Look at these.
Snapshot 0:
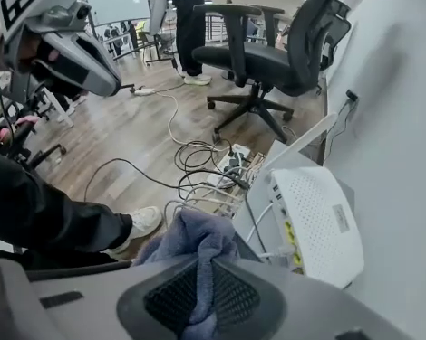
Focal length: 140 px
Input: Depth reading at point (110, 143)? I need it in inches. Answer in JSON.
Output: {"value_in": 32.8}
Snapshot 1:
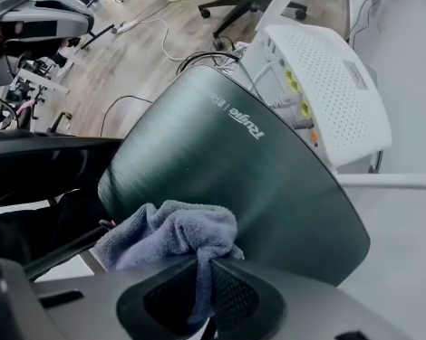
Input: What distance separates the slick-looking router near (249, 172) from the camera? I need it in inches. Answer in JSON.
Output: {"value_in": 3.8}
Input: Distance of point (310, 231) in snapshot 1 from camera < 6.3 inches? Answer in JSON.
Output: {"value": true}
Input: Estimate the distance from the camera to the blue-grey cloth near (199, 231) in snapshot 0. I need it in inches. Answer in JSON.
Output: {"value_in": 4.0}
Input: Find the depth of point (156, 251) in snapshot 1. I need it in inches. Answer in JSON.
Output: {"value_in": 3.6}
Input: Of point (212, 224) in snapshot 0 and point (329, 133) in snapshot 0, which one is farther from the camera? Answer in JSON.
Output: {"value": "point (329, 133) in snapshot 0"}
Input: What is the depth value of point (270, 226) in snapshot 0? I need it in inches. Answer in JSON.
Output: {"value_in": 6.6}
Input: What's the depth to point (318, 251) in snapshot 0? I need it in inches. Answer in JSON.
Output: {"value_in": 4.8}
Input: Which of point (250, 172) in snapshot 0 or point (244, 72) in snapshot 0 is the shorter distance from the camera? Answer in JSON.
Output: {"value": "point (250, 172) in snapshot 0"}
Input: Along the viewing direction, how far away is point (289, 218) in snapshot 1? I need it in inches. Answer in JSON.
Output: {"value_in": 3.6}
